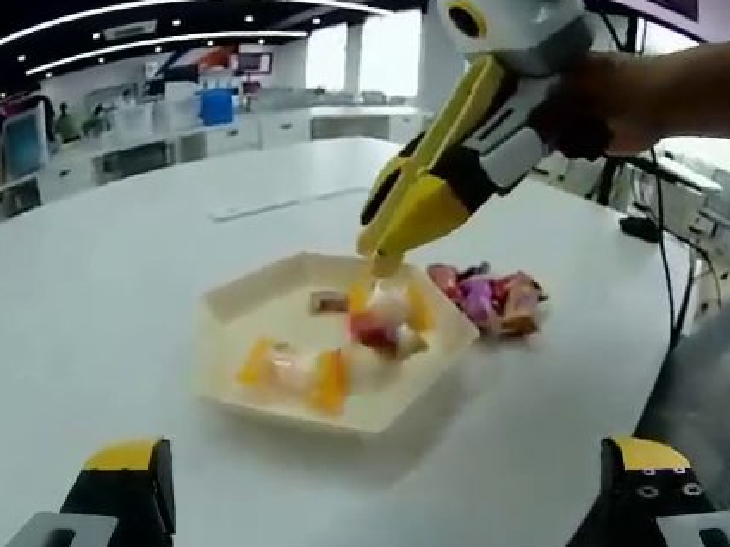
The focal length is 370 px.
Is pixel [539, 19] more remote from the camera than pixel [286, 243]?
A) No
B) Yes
A) No
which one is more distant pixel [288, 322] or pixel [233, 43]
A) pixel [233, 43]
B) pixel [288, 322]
A) pixel [233, 43]
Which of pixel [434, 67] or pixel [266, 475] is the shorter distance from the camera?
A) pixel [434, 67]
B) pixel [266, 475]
B) pixel [266, 475]
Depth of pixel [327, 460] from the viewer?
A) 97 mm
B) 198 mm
B) 198 mm
